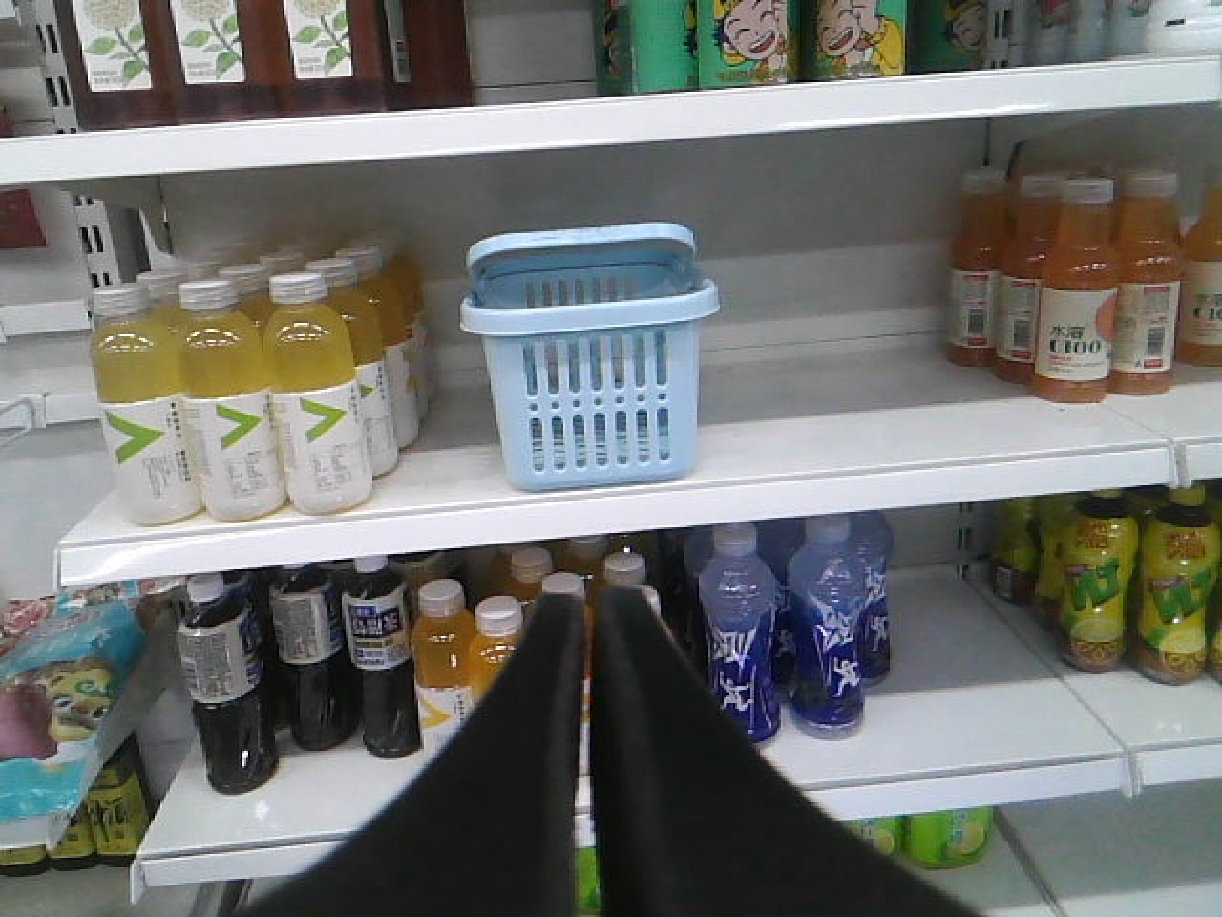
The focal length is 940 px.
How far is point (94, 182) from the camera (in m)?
0.848
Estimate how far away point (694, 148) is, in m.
1.005
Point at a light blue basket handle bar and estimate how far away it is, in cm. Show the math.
Pixel: (592, 316)
Edge pixels: (460, 319), (717, 300)
Apparent size = √((717 - 460)² + (319 - 300)²) = 258 px
Physical size ≈ 19.1 cm
Distance = focal length · physical size / apparent size = 940 · 19.1 / 258 = 69.6 cm
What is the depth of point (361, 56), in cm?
69.0
